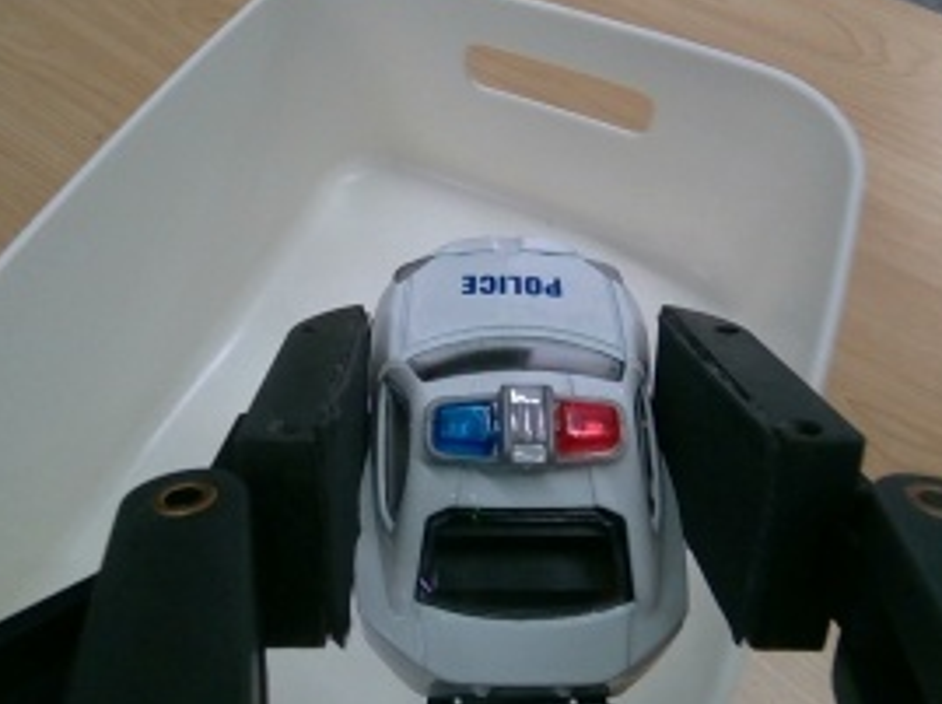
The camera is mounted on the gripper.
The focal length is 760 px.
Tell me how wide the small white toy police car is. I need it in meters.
0.04 m.

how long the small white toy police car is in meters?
0.06 m.

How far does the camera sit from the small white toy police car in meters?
0.09 m.

